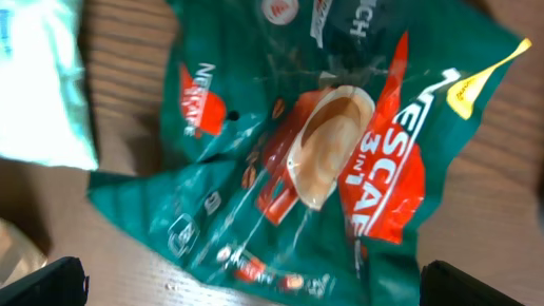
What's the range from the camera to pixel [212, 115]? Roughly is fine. 0.17 meters.
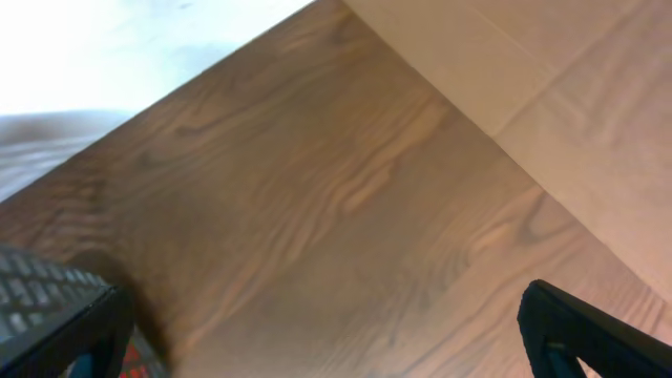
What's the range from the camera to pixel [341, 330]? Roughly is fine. 0.48 meters.
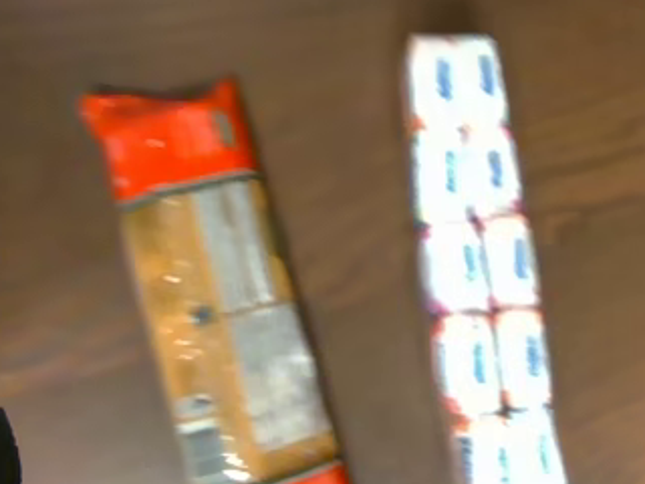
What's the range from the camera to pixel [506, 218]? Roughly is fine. 0.36 meters.
